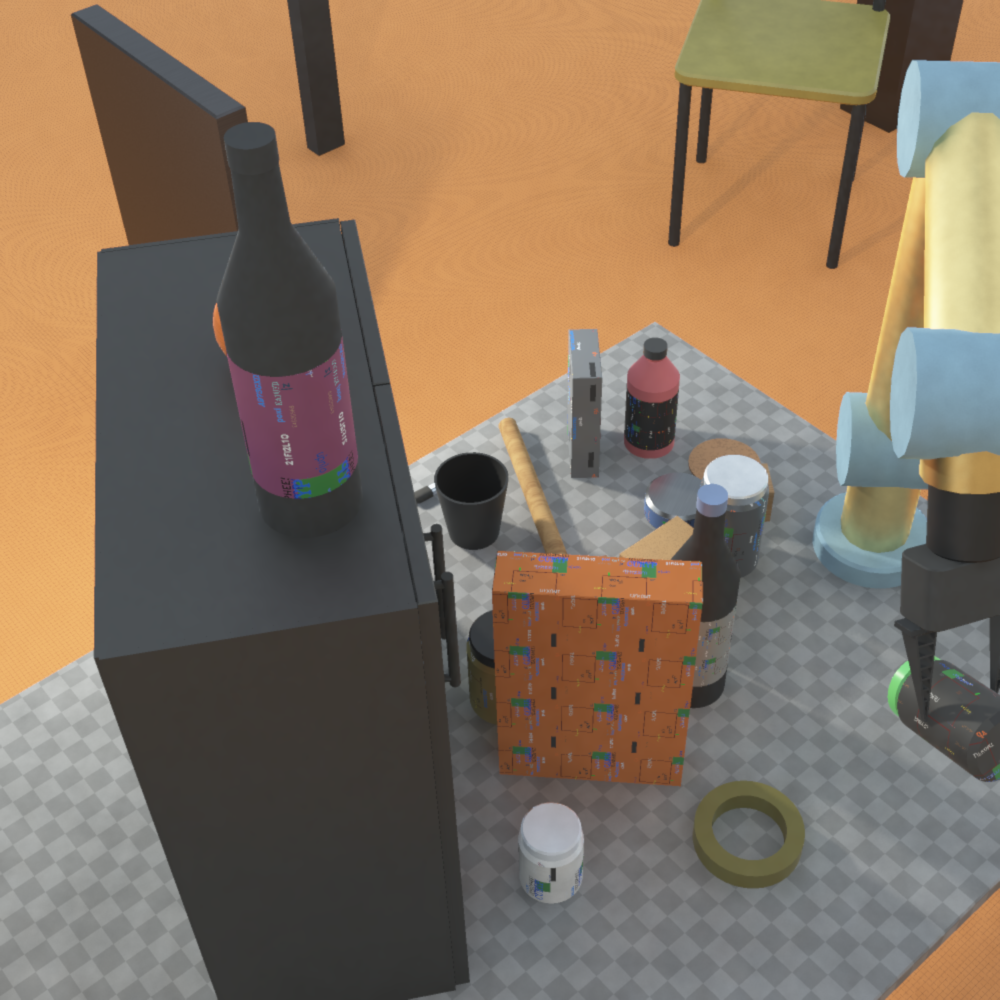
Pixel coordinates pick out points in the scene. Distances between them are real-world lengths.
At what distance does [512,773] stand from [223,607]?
63.9cm

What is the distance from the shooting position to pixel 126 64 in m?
2.576

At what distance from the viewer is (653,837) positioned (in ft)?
4.855

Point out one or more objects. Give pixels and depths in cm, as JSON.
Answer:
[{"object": "jar", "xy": [953, 717], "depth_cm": 124.2}, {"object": "bottle", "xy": [285, 353], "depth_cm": 89.5}]

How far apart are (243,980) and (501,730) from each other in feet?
1.190

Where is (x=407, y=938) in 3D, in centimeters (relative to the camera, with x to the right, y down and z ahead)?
(-8.3, 39.4, 128.0)

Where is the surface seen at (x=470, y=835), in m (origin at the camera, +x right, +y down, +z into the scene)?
(-0.031, 0.350, 1.487)

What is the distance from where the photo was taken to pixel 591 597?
4.323ft

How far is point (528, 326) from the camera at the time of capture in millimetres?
3253

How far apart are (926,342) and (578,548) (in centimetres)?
70.2

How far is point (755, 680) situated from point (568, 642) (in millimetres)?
344

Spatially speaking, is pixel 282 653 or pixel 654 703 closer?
pixel 282 653

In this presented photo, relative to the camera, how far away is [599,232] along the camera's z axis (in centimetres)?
350.6

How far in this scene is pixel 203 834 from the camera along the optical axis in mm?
1104

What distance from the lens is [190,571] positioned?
3.263 ft

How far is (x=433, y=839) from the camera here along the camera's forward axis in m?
1.173

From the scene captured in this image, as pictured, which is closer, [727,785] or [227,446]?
[227,446]

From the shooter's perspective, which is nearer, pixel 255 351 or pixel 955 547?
pixel 255 351
